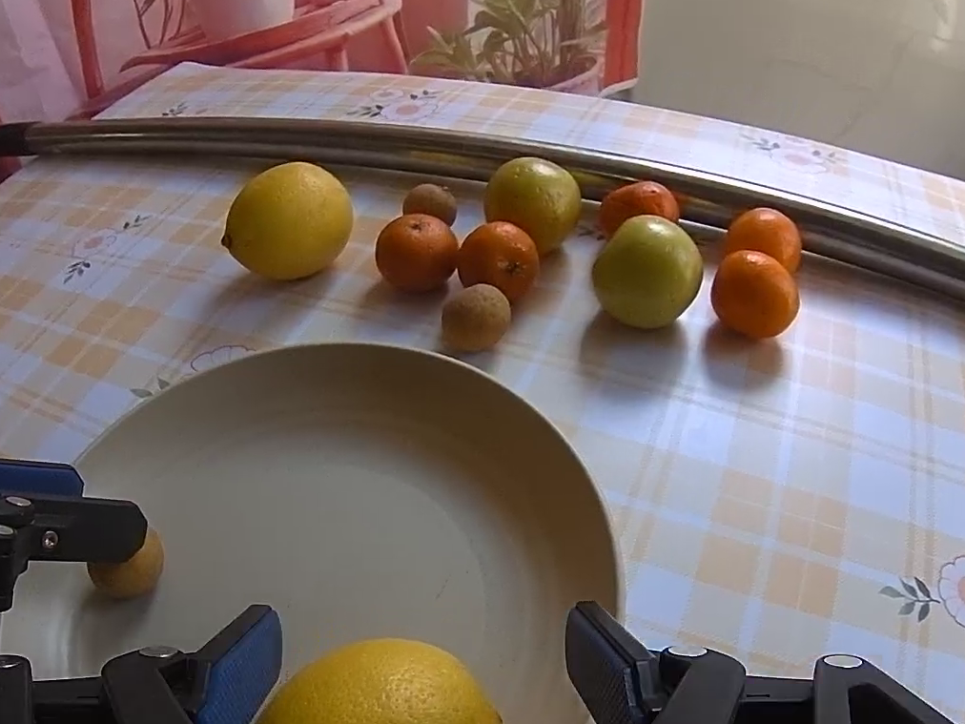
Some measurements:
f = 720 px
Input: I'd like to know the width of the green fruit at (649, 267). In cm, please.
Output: 4.2 centimetres
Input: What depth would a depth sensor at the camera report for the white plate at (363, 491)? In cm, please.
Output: 25.0 centimetres
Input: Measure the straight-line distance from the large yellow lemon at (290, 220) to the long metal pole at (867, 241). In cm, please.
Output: 27.7 centimetres
